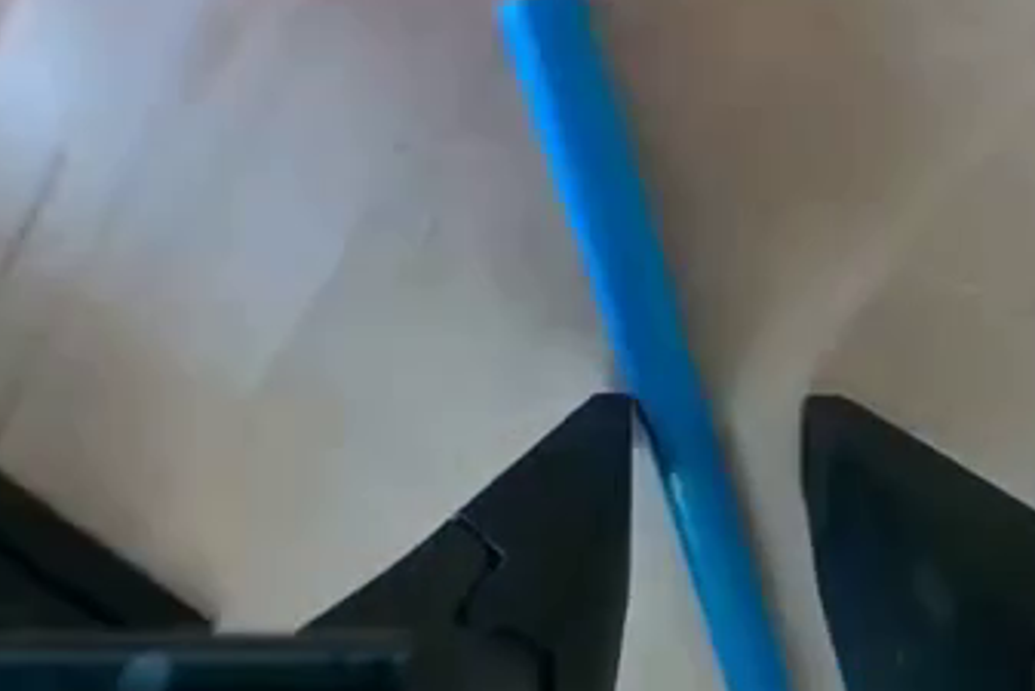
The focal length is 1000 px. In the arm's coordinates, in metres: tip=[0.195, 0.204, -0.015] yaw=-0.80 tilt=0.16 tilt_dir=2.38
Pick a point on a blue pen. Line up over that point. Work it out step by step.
Blue pen: at (637, 339)
Where the gripper would land: (737, 444)
Error right in the image ~ -0.011 m
Error up in the image ~ 0.013 m
Image right, in the arm's axes = (cos(yaw), sin(yaw)) = (cos(-0.80), sin(-0.80)) = (0.697, -0.717)
Image up, in the arm's axes = (-sin(yaw), cos(yaw)) = (0.717, 0.697)
Move = error right * image right + error up * image up = -0.011 * (0.697, -0.717) + 0.013 * (0.717, 0.697) = (0.002, 0.017) m
Goal = tip + move = (0.195, 0.204) + (0.002, 0.017) = (0.197, 0.221) m
Distance to move = sqrt(0.002**2 + 0.017**2) = 0.017 m
Lined up before the move (within 0.02 m)? 0.017 < 0.02, so yes
